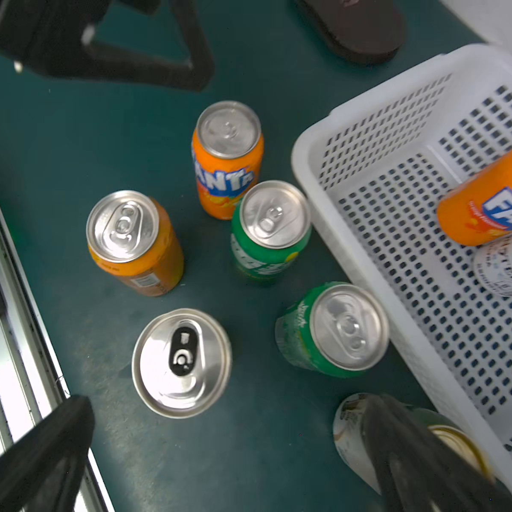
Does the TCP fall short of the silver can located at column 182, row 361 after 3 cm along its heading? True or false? true
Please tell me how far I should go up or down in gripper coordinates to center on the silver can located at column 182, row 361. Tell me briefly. You'd move 3.6 cm down.
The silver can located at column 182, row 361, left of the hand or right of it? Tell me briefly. That's left.
